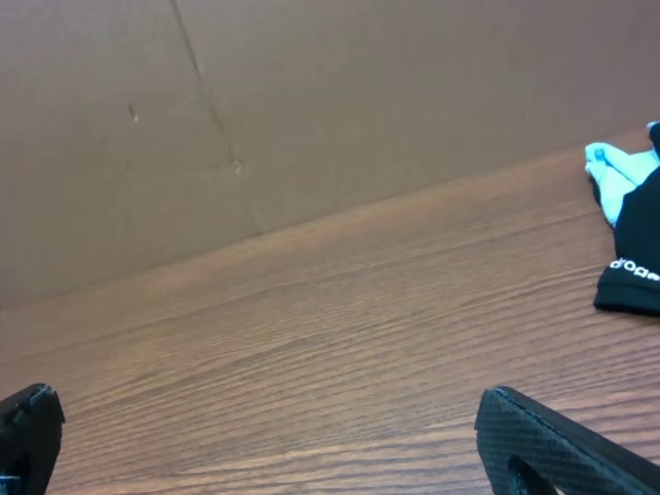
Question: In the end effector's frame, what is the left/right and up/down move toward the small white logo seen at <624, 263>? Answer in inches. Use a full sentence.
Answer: The in-plane displacement from the gripper axis to the small white logo seen at <624, 263> amounts to 10.0 inches to the right and 2.8 inches down.

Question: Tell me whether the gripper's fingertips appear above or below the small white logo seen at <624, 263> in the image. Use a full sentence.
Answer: In the image, the gripper's fingertips are below the small white logo seen at <624, 263>.

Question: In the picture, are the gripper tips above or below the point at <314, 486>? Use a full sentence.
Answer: The gripper tips appear above the point at <314, 486> in the picture.

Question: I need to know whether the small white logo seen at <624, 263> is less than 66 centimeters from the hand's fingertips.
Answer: yes

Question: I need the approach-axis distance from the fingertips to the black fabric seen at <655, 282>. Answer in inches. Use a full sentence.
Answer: Only counting the approach direction, the black fabric seen at <655, 282> is forward of the fingertip plane by 7.5 inches.

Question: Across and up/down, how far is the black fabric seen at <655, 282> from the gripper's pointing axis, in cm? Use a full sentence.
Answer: The alignment correction needed for the black fabric seen at <655, 282> in the gripper's own frame is 26.1 centimeters to the right and 7.6 centimeters down.

